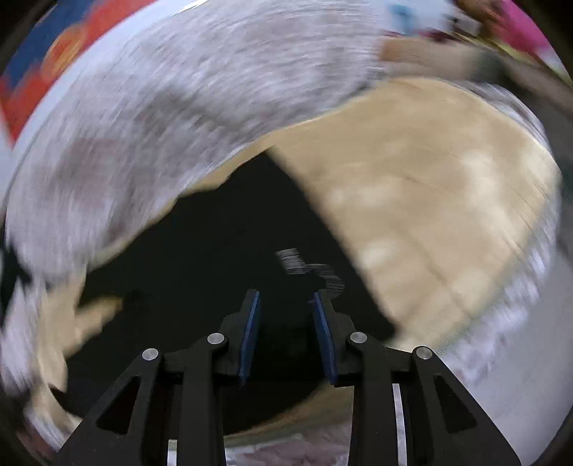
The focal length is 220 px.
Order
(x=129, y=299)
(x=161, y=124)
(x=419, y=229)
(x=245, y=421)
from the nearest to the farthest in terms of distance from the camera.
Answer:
(x=245, y=421)
(x=419, y=229)
(x=129, y=299)
(x=161, y=124)

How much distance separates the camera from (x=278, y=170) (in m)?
0.325

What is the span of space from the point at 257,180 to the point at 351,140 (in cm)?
16.4

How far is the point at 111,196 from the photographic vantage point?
43.1cm

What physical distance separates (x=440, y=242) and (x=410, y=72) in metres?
0.522

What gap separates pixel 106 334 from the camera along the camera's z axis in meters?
0.241

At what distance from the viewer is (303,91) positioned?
484mm

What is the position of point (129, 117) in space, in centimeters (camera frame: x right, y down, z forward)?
(-34.7, -27.5, 34.2)

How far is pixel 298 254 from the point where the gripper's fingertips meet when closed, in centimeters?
8.1

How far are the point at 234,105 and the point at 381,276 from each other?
47.5cm

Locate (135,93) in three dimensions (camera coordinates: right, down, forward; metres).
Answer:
(-0.327, -0.324, 0.318)

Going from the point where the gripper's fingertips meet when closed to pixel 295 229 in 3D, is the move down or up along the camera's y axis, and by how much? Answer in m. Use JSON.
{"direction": "up", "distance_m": 0.048}

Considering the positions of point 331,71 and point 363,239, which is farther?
point 331,71

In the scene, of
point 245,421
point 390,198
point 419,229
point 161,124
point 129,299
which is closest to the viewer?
point 245,421

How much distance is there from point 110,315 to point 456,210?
1.626 feet

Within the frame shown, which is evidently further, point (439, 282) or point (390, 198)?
point (390, 198)

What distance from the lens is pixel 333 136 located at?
0.344 metres

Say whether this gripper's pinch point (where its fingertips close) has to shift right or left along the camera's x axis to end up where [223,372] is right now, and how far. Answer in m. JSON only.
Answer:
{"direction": "left", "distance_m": 0.022}

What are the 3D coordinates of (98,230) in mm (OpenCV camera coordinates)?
(-529, -29, 461)

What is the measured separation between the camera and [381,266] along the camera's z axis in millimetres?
174

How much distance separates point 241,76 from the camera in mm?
409

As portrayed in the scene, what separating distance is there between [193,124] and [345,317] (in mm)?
514

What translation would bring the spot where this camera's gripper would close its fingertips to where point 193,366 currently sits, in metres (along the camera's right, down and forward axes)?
(-0.032, 0.006, -0.068)

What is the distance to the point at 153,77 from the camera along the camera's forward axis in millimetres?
320

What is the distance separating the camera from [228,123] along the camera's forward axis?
459 millimetres
